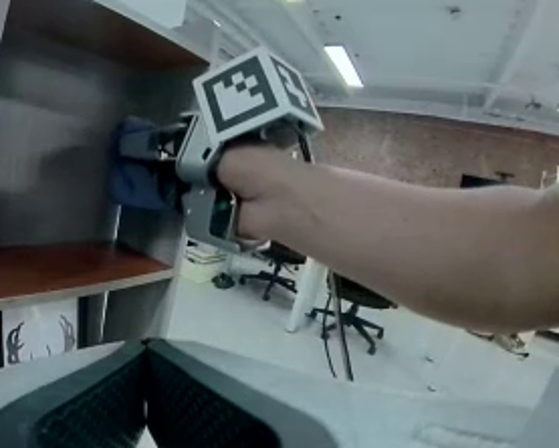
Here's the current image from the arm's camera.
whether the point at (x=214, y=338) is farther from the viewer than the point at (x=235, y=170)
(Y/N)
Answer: Y
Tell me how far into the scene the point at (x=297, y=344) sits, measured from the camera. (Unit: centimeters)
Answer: 242.9cm
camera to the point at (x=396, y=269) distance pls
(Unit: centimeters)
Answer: 23.0cm
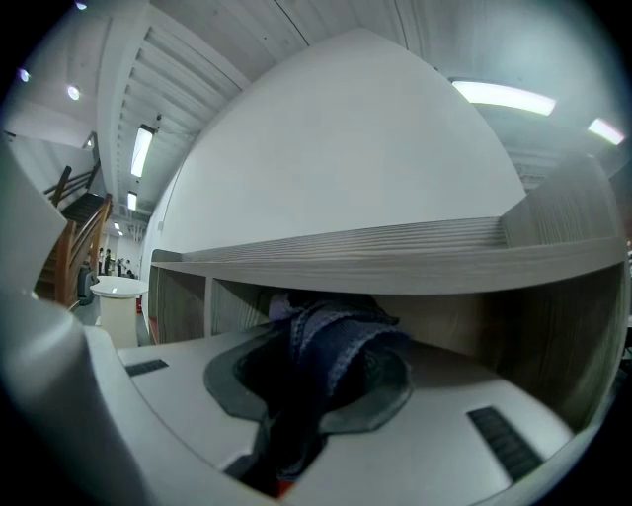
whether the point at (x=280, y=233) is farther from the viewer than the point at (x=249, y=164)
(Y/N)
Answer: N
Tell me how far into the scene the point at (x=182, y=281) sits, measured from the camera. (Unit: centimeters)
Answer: 28.6cm
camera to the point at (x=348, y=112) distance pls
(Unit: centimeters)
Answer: 24.9cm
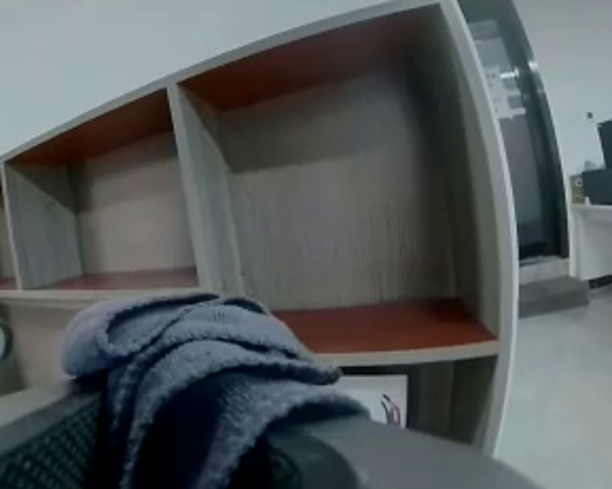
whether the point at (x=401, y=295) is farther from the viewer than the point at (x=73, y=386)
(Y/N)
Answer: Y
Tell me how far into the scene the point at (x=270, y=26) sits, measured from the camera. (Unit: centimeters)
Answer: 38.7cm
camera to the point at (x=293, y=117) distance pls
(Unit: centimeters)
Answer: 39.9cm
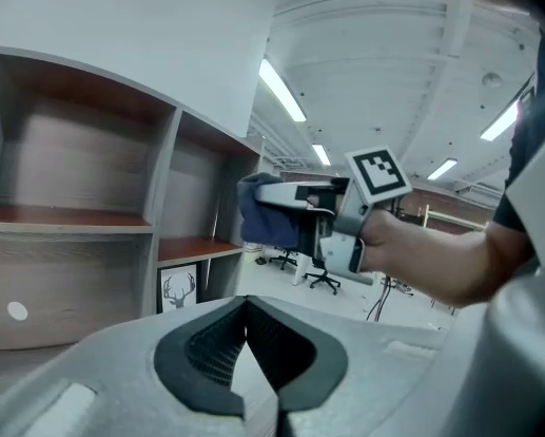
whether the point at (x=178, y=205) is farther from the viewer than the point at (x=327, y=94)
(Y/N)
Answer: N
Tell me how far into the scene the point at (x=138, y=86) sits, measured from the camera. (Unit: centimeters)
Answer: 14.0cm
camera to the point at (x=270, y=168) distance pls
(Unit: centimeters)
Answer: 542.0cm
